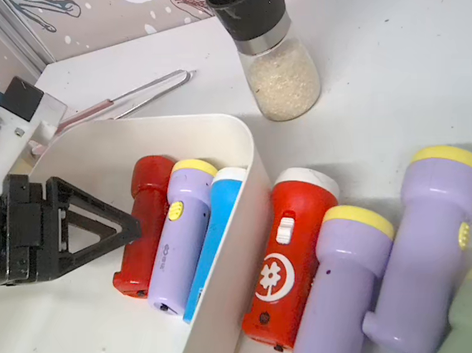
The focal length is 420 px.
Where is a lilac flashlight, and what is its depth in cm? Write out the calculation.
Pixel: (447, 170)
Edge pixels: (394, 352), (456, 147)
Size in the image = √((456 - 394)² + (352 - 147)²) = 214 px
Actual size ≈ 12.1 cm
Distance from the camera = focal length × actual size / size in the image = 420 × 12.1 / 214 = 23.7 cm
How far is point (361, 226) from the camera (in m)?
0.262
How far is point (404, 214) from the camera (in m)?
0.265
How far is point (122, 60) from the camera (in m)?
0.652
